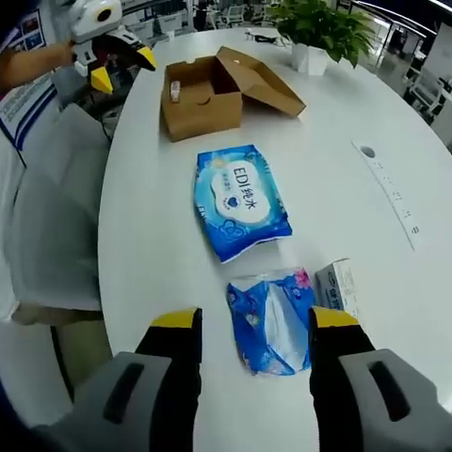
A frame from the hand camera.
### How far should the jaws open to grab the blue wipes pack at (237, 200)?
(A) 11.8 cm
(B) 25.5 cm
(A) 11.8 cm

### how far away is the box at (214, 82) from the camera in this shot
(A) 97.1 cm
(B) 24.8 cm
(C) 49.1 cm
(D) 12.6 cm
(C) 49.1 cm

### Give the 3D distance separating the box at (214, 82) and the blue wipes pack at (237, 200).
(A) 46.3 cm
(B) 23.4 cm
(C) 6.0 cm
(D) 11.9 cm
(A) 46.3 cm

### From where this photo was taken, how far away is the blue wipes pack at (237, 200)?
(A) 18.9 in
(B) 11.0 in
(B) 11.0 in

